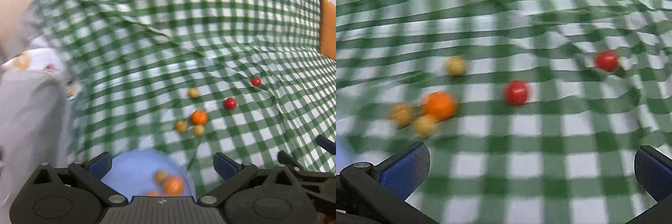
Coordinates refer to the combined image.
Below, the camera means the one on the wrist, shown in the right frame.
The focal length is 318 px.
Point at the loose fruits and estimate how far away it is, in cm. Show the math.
Pixel: (439, 105)
Edge pixels: (424, 97), (454, 114)
Span in pixels = √((454 - 424)² + (114 - 97)²) = 34 px
Actual span ≈ 4.2 cm
Depth = focal length · actual span / span in pixels = 318 · 4.2 / 34 = 39.3 cm
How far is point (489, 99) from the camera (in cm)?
39.6
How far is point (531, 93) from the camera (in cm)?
40.4
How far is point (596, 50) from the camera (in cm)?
48.2
